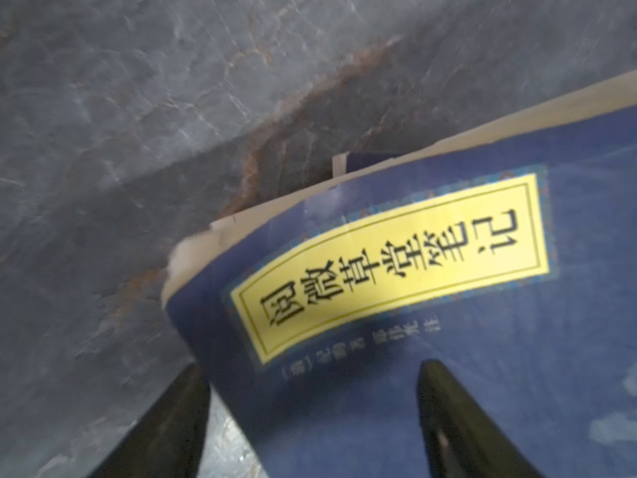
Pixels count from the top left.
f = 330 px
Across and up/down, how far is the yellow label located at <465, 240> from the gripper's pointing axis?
4.5 cm to the right / 3.6 cm up.
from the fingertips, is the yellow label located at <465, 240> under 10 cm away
Yes.
